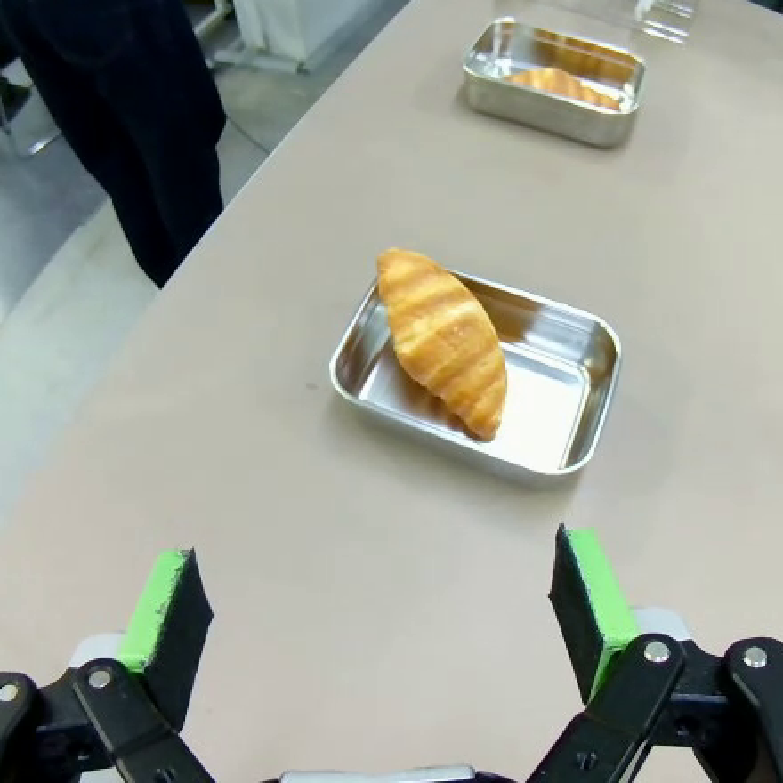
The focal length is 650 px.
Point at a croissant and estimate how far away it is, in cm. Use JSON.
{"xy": [447, 347], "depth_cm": 42.4}
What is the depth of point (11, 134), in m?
2.001
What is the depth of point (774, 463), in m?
0.428
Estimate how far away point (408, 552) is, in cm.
42.2
